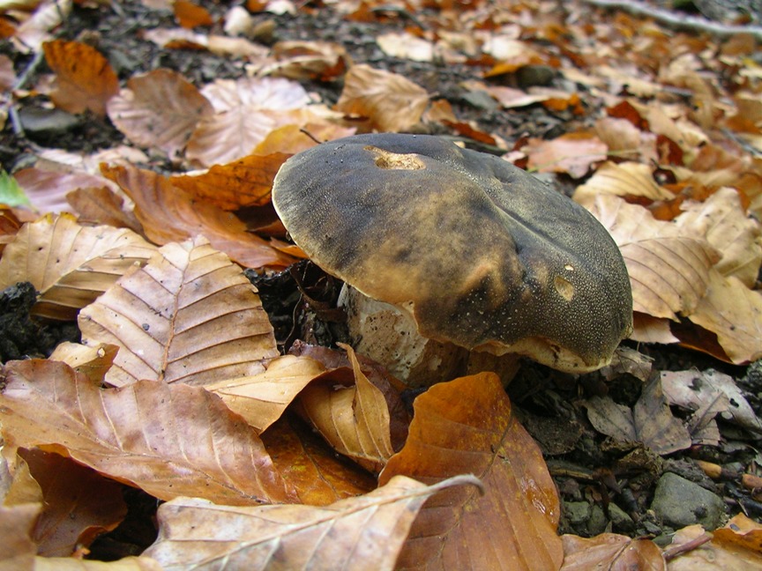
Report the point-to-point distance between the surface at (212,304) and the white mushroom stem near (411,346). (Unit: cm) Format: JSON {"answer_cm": 5.4}
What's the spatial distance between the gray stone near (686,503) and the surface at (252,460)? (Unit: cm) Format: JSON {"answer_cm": 11.2}
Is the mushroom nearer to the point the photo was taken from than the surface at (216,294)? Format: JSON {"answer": true}
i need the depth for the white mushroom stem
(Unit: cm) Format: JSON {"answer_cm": 20.0}
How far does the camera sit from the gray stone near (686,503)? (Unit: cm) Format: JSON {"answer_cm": 19.8}
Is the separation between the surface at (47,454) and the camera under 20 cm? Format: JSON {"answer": true}
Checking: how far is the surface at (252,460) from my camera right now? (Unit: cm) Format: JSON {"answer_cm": 16.9}
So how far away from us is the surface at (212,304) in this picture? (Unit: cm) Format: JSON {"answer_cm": 20.5}
